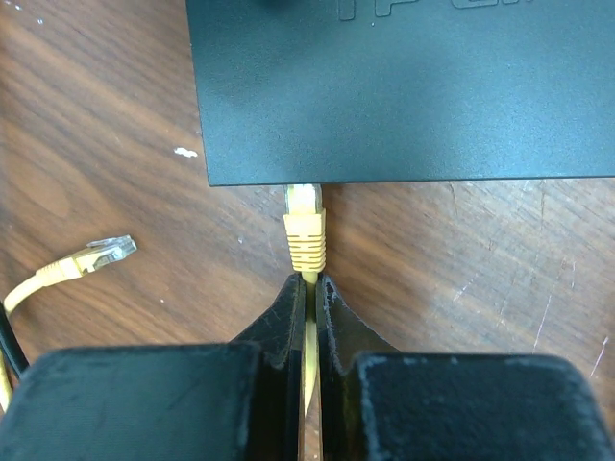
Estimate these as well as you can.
Which is the more faraway one, the yellow plug at (x=306, y=226) or the switch at (x=404, y=86)?
(a) the switch
(b) the yellow plug
=> (b)
How far is the point at (x=403, y=35) from where the picture was taken?
(a) 0.154 m
(b) 0.094 m
=> (b)
I want to know how far the point at (x=448, y=65) is from the camera.
(a) 0.182 m
(b) 0.050 m
(c) 0.095 m
=> (c)
Give me the range from the camera to the point at (x=177, y=49).
(a) 0.223 m
(b) 0.136 m
(c) 0.084 m
=> (b)
Which object, the point at (x=257, y=230) or the point at (x=41, y=297), has more distance to the camera?
(a) the point at (x=257, y=230)
(b) the point at (x=41, y=297)
=> (b)
Between the switch at (x=404, y=86) and the point at (x=55, y=319), how far is it?
(a) 0.193 m
(b) 0.404 m
(c) 0.092 m
=> (a)
